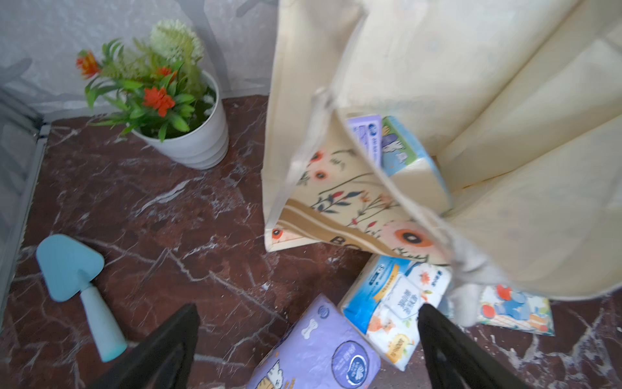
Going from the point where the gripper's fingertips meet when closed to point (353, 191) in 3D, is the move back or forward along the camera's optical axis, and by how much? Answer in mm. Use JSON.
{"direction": "forward", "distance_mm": 69}

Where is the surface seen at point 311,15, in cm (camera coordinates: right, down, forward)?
(0.1, -11.5, 15.0)

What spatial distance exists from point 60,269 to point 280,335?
33.6cm

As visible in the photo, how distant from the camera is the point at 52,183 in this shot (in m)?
0.379

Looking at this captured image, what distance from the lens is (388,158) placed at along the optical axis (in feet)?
0.916

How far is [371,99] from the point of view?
332mm

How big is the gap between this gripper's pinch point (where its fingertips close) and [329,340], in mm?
208

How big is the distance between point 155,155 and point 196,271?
222 millimetres

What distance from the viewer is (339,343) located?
0.868 feet

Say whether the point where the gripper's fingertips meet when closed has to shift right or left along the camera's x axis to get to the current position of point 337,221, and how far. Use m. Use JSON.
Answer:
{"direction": "right", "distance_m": 0.026}

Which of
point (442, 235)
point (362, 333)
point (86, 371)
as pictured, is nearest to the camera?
point (442, 235)

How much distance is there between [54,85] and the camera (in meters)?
0.404

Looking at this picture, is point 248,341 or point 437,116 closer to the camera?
point 248,341

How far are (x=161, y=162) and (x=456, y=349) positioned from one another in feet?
1.549

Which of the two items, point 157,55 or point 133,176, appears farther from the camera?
point 133,176

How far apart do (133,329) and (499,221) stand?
0.461 meters

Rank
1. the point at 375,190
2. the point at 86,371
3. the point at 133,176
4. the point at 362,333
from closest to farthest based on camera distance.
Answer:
the point at 375,190
the point at 362,333
the point at 86,371
the point at 133,176

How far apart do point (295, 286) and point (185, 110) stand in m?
0.278

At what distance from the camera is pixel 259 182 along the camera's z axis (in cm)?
39.8

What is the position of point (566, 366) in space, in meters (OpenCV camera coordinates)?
(0.379, 0.238, 0.320)

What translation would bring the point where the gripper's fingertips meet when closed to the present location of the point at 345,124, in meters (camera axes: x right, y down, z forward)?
(0.017, -0.081, 0.008)

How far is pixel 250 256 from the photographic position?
35.3 cm

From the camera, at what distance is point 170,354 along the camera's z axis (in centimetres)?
7.8

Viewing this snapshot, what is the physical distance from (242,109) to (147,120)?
0.206 m

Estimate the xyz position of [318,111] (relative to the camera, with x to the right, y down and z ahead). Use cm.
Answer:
(0.4, -3.3, 9.3)

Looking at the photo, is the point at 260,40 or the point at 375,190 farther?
the point at 260,40

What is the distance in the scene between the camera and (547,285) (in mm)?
123
